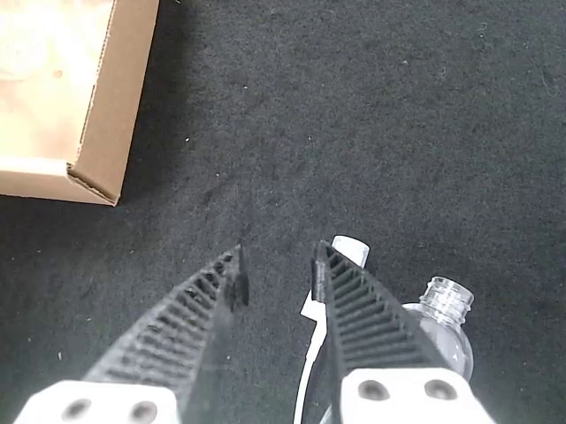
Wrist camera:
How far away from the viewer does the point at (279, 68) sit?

23.8 cm

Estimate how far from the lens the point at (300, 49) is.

24.1 cm

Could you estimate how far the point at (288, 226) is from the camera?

21.2 cm

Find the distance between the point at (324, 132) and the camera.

22.6 cm

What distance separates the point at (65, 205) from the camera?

22.2 cm

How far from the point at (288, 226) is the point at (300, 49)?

10.9 cm

